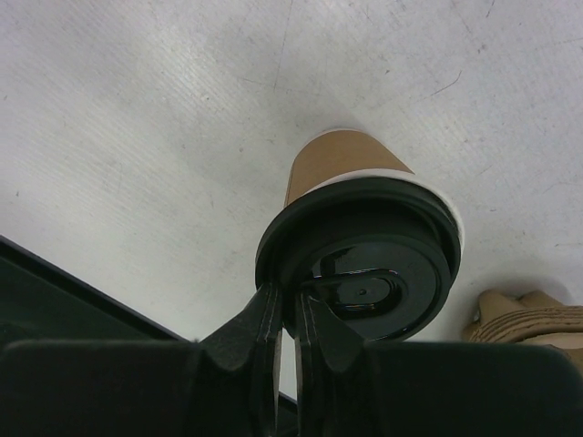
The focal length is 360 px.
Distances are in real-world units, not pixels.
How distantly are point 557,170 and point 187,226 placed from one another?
0.866 feet

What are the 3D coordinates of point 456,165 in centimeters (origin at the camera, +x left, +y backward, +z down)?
(-11.3, -24.1, -3.5)

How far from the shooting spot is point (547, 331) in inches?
9.63

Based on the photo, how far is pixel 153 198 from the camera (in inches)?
9.79

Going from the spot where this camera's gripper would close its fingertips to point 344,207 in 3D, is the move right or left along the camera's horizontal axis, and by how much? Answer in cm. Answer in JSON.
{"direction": "right", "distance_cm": 2.4}

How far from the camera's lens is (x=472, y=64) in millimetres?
204

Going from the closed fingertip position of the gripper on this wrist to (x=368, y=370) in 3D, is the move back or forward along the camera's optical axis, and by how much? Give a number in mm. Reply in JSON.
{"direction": "back", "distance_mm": 109}

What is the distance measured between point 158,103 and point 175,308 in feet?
0.591

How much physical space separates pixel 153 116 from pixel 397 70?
14.7 cm

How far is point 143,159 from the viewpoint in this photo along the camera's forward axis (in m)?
0.232

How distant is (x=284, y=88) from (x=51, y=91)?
5.32 inches

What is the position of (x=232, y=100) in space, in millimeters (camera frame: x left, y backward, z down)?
(34, -212, -69)

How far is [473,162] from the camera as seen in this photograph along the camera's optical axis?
0.240 m

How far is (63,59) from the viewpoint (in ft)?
0.643

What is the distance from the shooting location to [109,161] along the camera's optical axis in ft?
0.761

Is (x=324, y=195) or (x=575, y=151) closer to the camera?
(x=324, y=195)

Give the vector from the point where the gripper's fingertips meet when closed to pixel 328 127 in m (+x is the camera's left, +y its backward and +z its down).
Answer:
(-0.027, -0.074, -0.074)

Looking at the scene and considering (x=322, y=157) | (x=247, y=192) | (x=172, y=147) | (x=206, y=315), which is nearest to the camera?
(x=322, y=157)

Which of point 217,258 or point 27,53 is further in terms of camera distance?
point 217,258

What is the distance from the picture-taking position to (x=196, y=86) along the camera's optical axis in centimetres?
20.7

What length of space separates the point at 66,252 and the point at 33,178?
6.4cm

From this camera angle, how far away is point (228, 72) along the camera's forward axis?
0.665ft

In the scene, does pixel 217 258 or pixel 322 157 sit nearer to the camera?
pixel 322 157

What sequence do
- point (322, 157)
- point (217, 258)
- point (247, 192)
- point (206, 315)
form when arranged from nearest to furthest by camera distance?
point (322, 157) < point (247, 192) < point (217, 258) < point (206, 315)

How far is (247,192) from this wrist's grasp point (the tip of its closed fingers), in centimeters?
10.8

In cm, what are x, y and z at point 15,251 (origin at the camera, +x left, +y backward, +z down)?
(21.0, -27.2, 2.7)

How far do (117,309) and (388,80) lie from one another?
0.929 feet
